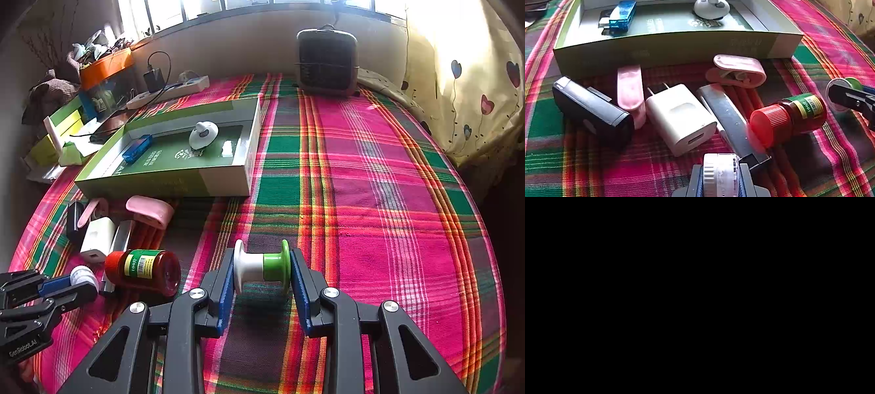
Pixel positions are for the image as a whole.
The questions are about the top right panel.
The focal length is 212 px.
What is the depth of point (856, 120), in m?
0.193
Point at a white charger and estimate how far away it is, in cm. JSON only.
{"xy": [681, 118], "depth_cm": 12.7}
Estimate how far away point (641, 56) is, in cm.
15.9
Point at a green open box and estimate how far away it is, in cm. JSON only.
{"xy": [677, 47], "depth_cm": 16.7}
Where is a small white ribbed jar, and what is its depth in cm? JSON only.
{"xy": [720, 176], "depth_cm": 10.3}
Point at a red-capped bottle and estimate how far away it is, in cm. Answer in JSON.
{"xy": [787, 114], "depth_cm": 13.6}
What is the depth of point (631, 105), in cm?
12.2
